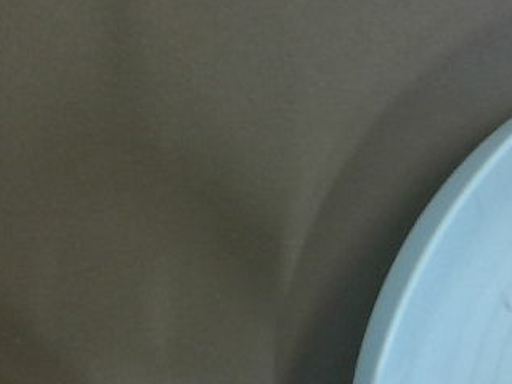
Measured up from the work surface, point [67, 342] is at 0.0 cm.
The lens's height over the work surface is 14.8 cm.
